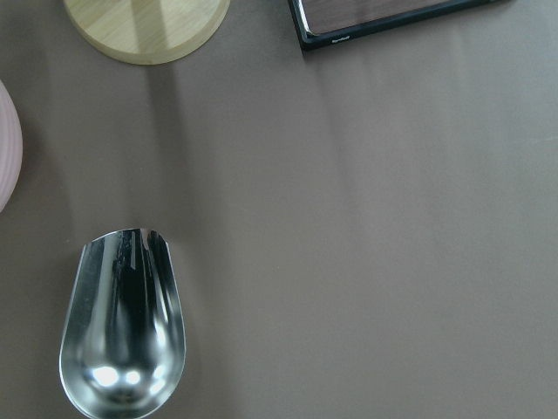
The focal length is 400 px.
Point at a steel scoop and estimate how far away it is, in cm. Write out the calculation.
Location: (123, 351)
Endpoints: (65, 323), (182, 323)
Apparent size = 182 − 65 = 117 px
Actual size ≈ 9.1 cm
Distance = focal length × actual size ÷ apparent size = 400 × 9.1 ÷ 117 = 31.1 cm
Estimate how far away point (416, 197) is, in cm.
35.5
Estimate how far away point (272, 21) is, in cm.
35.9
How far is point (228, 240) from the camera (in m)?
0.352
